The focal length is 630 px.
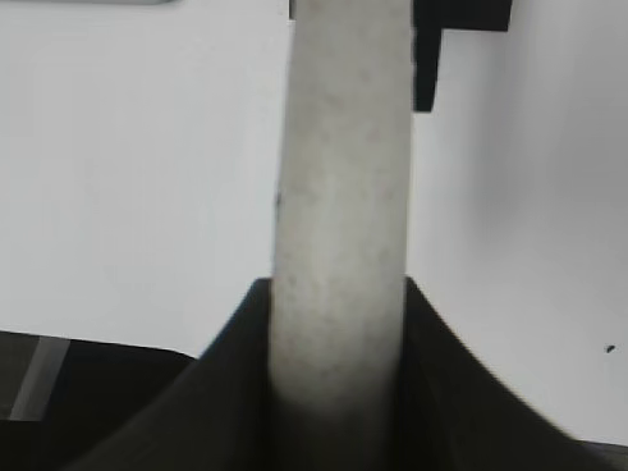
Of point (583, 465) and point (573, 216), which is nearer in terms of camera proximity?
point (583, 465)

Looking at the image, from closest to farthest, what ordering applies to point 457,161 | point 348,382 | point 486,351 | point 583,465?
point 583,465 < point 348,382 < point 457,161 < point 486,351

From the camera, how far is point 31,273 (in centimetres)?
30.1

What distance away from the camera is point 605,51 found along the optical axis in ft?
0.715

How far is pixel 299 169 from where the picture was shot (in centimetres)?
9.1

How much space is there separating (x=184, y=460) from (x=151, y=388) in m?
0.292

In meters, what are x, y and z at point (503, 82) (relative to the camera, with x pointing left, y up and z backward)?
(-0.070, 0.057, -0.228)

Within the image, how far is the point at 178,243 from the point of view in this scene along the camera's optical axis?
0.925ft

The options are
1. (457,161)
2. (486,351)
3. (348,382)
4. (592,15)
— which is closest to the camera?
(348,382)

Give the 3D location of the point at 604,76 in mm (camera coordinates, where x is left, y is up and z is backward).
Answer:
(-105, 58, -222)

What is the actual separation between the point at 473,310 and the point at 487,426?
212 mm

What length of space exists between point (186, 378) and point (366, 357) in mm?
25

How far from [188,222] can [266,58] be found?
82 mm

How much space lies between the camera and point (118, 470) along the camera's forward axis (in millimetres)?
66

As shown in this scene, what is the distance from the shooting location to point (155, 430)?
7.4 centimetres

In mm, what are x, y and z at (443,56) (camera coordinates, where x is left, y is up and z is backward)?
(-48, 66, -227)

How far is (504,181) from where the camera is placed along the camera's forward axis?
247 mm

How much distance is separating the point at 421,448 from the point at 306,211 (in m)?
0.035

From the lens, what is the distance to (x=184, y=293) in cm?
29.5

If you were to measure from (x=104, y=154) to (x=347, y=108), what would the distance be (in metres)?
0.199

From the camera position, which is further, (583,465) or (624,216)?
(624,216)

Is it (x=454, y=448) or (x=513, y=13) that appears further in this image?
(x=513, y=13)

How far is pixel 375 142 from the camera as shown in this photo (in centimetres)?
8.9
